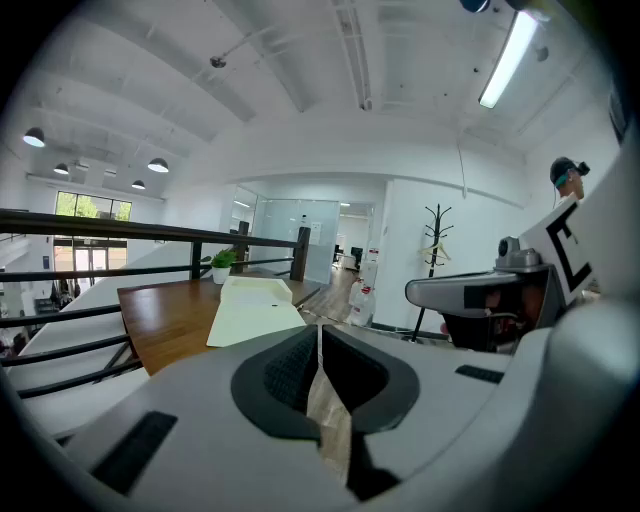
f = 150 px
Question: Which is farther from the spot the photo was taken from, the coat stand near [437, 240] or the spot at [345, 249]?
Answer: the spot at [345, 249]

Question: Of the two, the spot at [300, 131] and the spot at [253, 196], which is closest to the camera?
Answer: the spot at [300, 131]

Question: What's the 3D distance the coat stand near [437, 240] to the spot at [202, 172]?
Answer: 17.3 ft

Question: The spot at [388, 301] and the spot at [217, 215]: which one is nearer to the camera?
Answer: It's the spot at [388, 301].

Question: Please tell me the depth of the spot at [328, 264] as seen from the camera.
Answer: Somewhere near 13.4 ft.

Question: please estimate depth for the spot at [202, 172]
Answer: Close to 10.5 ft.

